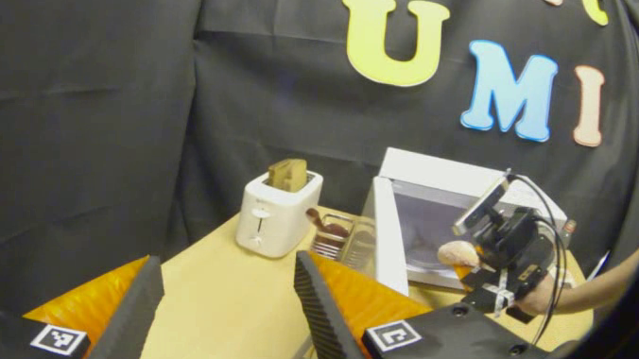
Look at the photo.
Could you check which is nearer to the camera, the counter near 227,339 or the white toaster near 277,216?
the counter
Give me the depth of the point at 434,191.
558 millimeters
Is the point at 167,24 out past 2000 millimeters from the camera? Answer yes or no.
no
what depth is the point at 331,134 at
974 millimeters
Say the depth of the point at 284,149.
1010 millimeters
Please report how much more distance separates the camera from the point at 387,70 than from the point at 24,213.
430 millimeters
